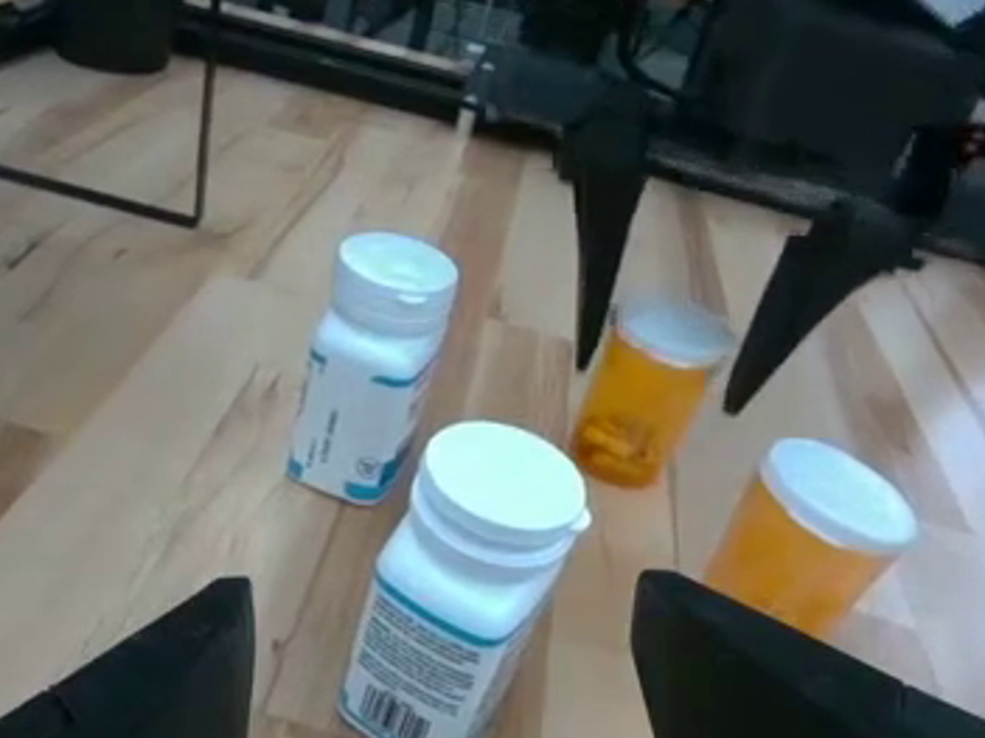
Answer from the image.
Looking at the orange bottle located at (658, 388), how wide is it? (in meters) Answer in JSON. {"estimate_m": 0.041}
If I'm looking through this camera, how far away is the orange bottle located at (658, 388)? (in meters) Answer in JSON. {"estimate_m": 0.346}
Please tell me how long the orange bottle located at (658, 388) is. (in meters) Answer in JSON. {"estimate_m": 0.078}
